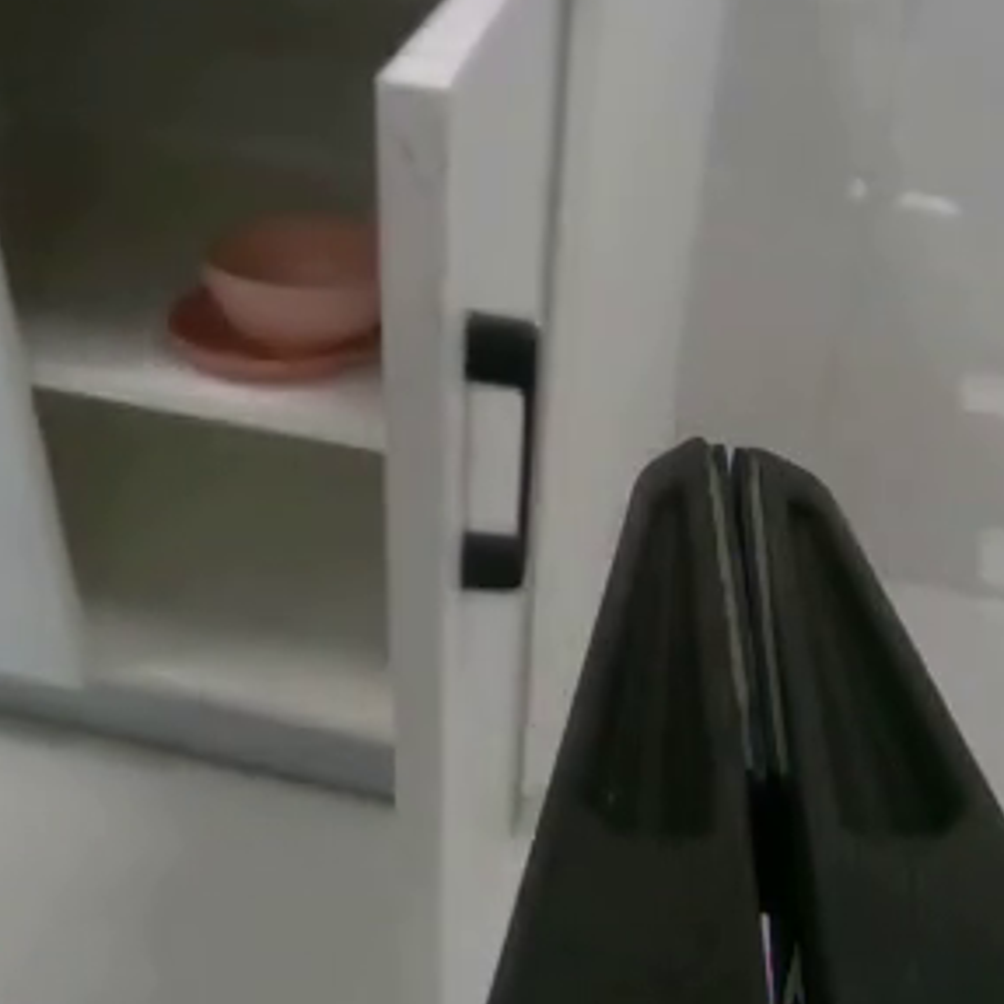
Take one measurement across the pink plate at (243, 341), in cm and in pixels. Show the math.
True size ≈ 13.7 cm
Edges: (170, 323), (350, 367)
Apparent size = sqrt((350 - 170)^2 + (367 - 323)^2) = 185 px
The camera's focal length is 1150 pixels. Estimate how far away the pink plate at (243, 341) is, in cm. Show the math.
Distance = focal length * true size / apparent size = 1150 * 13.7 / 185 = 85.2 cm
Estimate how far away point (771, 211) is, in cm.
119.8
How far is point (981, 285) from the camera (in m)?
1.196
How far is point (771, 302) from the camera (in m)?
1.250
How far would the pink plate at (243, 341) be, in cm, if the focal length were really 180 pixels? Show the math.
Distance = focal length * true size / apparent size = 180 * 13.7 / 185 = 13.3 cm
